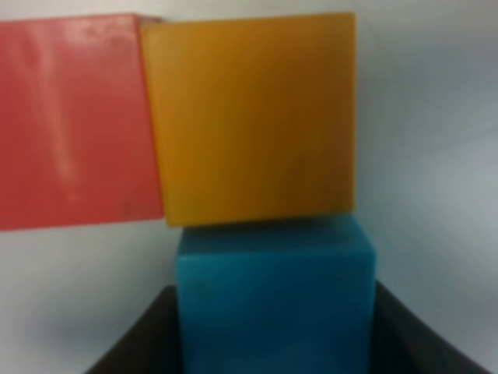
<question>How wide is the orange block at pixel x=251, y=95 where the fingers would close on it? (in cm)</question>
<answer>About 3.9 centimeters, judging by the image.</answer>
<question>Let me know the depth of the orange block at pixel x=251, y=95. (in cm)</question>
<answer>It's 9.0 centimeters away.</answer>
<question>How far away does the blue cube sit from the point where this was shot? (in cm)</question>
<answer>Roughly 9.7 centimeters.</answer>
